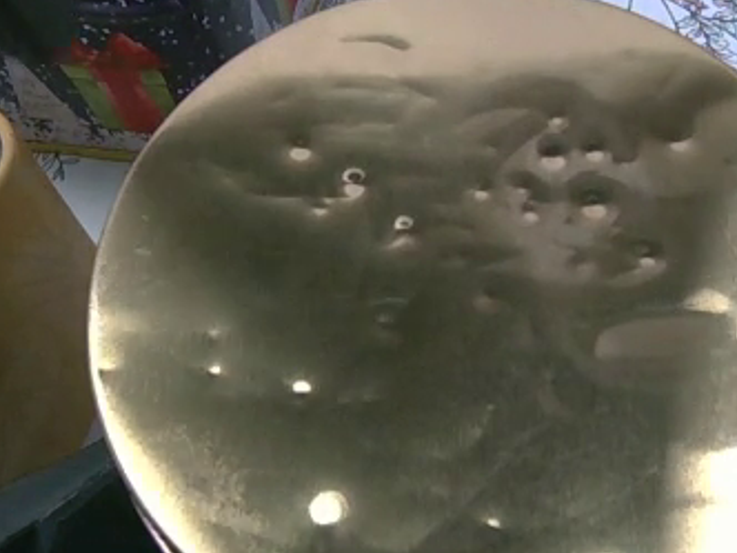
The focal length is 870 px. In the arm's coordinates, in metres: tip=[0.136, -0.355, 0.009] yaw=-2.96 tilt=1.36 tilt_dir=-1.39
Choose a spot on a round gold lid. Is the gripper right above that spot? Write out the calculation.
Round gold lid: at (480, 323)
Spot straight below the gripper: (471, 408)
Gap right in the picture ≈ 0.000 m
Gap up in the picture ≈ -0.014 m (measured in the arm's xy plane; from this camera angle, the point appears above the landing spot)
Picture right, in the arm's axes = (cos(yaw), sin(yaw)) = (cos(-2.96), sin(-2.96)) = (-0.984, -0.181)
Picture up, in the arm's axes = (-sin(yaw), cos(yaw)) = (0.181, -0.984)
Move = gap right · picture right + gap up · picture up = 0.000 · (-0.984, -0.181) + (-0.014) · (0.181, -0.984) = (-0.003, 0.014) m
New position = tip + move = (0.136, -0.355) + (-0.003, 0.014) = (0.133, -0.341) m
Distance to move = √((-0.003)² + 0.014²) = 0.014 m
Lined up (within 0.02 m)? 0.014 < 0.02, so yes
